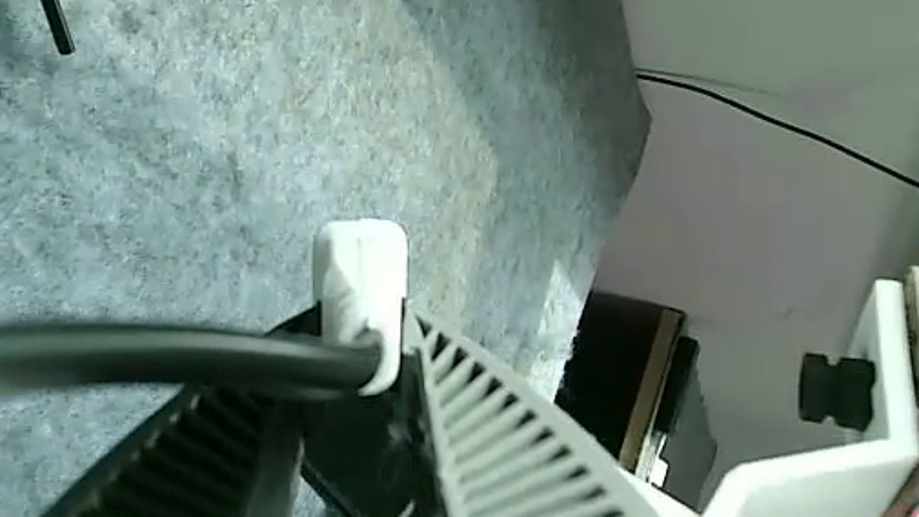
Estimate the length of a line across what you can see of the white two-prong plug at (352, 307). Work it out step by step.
Actual size ≈ 1.2 cm
Edges: (321, 307), (404, 307)
Size in the image = 404 − 321 = 83 px
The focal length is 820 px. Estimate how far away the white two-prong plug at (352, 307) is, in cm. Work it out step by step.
Depth = focal length × actual size / size in the image = 820 × 1.2 / 83 = 11.9 cm
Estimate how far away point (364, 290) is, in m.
0.115
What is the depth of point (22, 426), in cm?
21.1
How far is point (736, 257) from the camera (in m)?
0.827
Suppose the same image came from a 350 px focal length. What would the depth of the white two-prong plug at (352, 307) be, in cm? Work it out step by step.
Depth = focal length × actual size / size in the image = 350 × 1.2 / 83 = 5.1 cm
